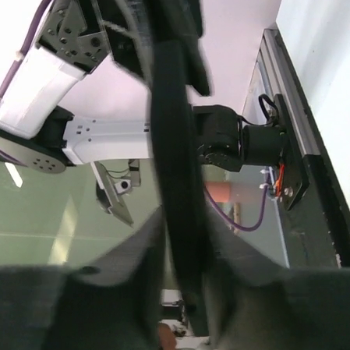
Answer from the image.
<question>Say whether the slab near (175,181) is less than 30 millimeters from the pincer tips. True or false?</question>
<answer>false</answer>
